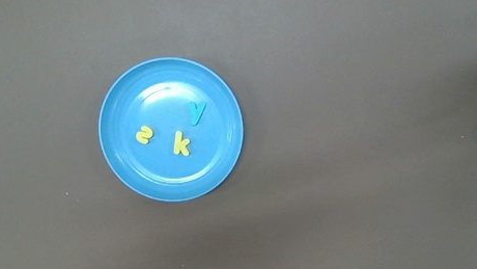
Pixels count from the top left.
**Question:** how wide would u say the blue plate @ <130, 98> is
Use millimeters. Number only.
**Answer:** 200

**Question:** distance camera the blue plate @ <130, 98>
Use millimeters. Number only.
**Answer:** 556

